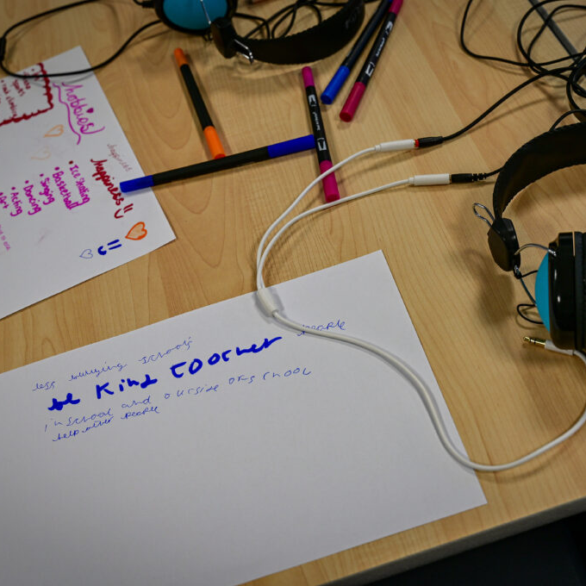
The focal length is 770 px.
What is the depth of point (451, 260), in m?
0.626
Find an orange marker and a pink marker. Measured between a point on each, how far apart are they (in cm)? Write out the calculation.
Orange marker: at (199, 107), depth ≈ 72.9 cm
Pink marker: at (320, 138), depth ≈ 69.0 cm
Gap across the image ≈ 11.9 cm
Depth gap = 72.9 − 69.0 = 3.9 cm
Total distance = √(gap across the image² + depth gap²) = √(11.9² + 3.9²) = 12.5 cm
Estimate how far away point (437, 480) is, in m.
0.553
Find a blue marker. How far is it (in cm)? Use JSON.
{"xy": [221, 163], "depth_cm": 69.9}
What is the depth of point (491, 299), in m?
0.606
